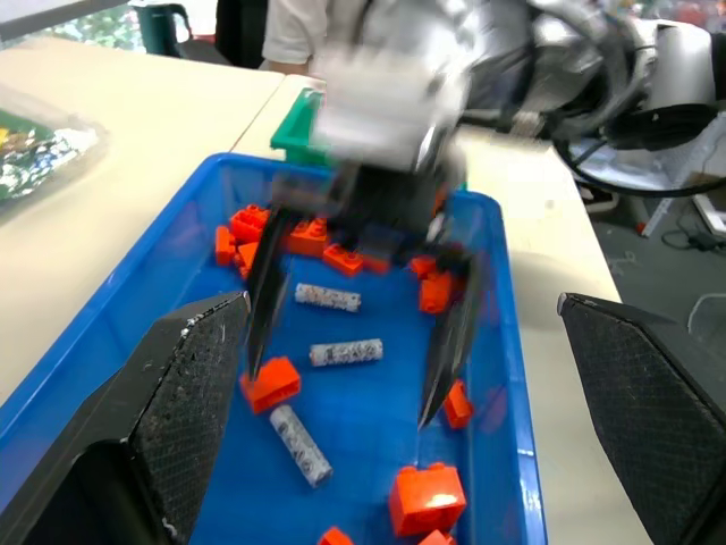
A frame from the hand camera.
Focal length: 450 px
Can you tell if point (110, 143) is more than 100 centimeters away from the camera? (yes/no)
no

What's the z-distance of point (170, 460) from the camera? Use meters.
The depth is 0.064 meters.

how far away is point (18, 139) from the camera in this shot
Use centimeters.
About 39.3 centimeters from the camera.

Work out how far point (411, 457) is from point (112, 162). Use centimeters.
roughly 42.3 centimeters

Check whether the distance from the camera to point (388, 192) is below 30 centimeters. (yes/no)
yes

